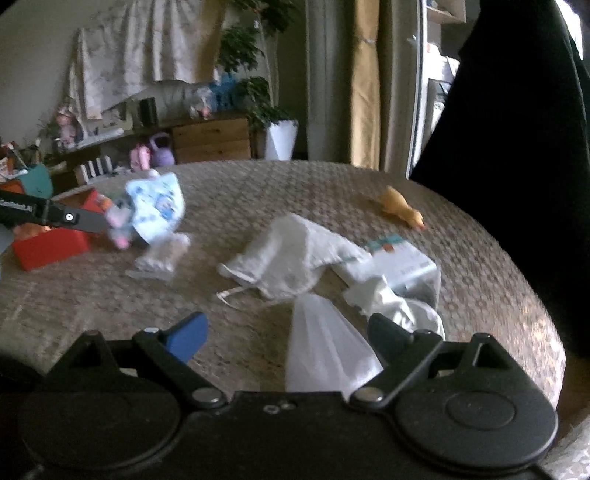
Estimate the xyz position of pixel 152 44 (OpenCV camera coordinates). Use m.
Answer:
(-0.933, -1.418, 1.307)

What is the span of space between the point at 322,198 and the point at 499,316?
1.241ft

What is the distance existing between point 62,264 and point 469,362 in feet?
1.82

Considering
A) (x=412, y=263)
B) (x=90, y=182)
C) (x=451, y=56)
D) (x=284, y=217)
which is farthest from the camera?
(x=90, y=182)

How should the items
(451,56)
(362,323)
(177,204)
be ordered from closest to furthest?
1. (362,323)
2. (177,204)
3. (451,56)

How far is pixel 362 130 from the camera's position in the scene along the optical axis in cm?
149.1

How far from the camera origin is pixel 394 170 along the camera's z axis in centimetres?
159.5

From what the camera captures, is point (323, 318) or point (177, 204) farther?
point (177, 204)

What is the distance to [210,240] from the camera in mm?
416

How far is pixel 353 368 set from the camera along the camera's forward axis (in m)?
0.20

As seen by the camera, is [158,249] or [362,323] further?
[158,249]

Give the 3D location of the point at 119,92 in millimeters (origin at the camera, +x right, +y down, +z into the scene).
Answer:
(-1229, -1155, 1460)

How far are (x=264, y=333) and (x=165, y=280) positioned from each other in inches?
6.38

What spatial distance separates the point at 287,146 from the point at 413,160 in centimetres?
84.0

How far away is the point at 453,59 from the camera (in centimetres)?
120.0

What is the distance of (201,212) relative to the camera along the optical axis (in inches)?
19.48

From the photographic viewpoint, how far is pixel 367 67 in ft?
4.19

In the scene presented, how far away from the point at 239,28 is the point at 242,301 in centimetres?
180.6

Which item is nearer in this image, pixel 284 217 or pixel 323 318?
pixel 323 318

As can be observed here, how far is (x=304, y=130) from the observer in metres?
1.86

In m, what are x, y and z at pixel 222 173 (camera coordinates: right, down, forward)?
(-0.168, -0.199, 0.663)

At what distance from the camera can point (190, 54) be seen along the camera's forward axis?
145.1cm
